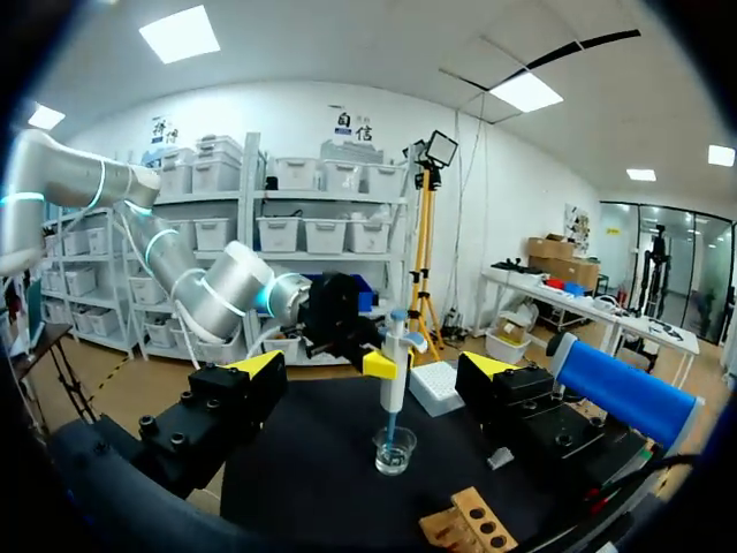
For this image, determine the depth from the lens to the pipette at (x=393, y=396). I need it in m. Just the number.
0.27
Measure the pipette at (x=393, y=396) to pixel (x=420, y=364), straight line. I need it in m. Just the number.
1.92
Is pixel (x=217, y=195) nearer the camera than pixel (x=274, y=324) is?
yes
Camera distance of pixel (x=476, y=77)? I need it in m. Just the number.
1.57
